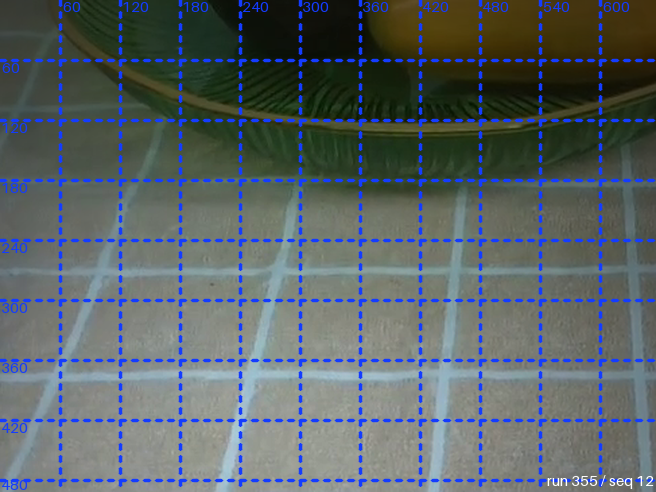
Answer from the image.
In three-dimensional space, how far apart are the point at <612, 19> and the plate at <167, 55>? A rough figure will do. Around 150 millimeters.
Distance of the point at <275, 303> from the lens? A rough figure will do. Around 328 millimeters.
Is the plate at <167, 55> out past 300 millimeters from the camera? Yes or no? Yes.
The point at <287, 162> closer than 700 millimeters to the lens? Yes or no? Yes.
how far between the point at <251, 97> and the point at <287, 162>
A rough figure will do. Around 57 millimeters.
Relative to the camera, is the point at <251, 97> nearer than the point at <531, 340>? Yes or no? No.
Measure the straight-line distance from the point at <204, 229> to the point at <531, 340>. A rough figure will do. Around 103 millimeters.
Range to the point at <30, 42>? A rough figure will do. Around 447 millimeters.
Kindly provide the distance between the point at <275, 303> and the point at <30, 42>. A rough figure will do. Around 170 millimeters.
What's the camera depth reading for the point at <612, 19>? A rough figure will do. Around 337 millimeters.
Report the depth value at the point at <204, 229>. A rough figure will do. Around 355 millimeters.
